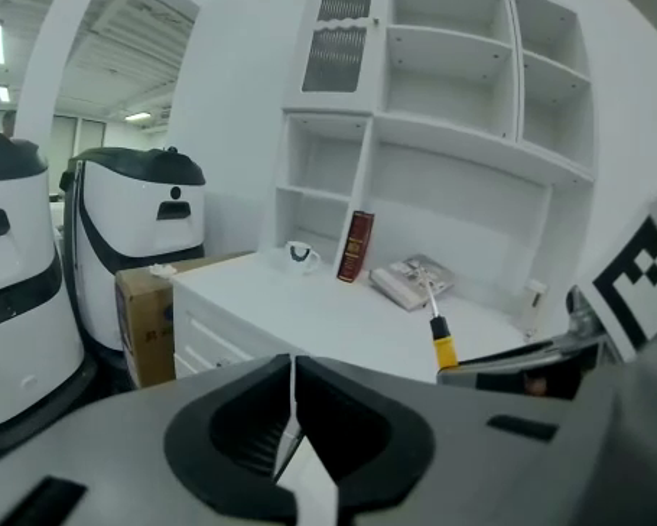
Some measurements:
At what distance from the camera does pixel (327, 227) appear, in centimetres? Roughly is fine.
~93 centimeters
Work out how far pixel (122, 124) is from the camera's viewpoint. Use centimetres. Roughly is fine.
~313 centimeters
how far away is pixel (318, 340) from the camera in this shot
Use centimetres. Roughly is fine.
~38 centimeters
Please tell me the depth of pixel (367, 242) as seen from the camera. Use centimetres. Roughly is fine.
~73 centimeters
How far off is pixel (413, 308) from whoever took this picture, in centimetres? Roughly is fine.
~61 centimeters
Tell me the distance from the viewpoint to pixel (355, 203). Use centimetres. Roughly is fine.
~65 centimeters
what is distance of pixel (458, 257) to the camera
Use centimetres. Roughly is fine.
~79 centimeters
